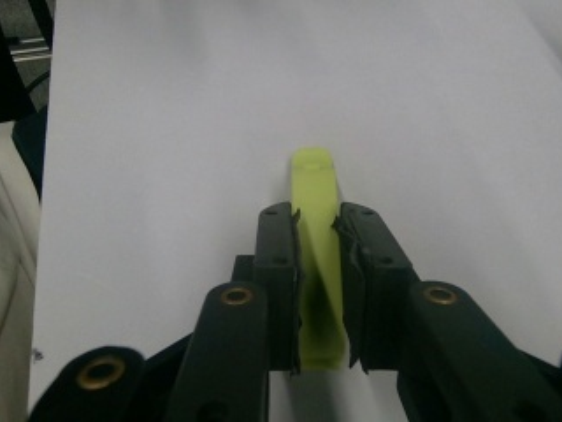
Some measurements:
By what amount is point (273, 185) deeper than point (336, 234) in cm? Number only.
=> 3.1
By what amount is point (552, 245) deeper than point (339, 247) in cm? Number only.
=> 2.6
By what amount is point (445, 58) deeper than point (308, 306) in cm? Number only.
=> 6.7
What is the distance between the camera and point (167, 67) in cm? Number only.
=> 14.7
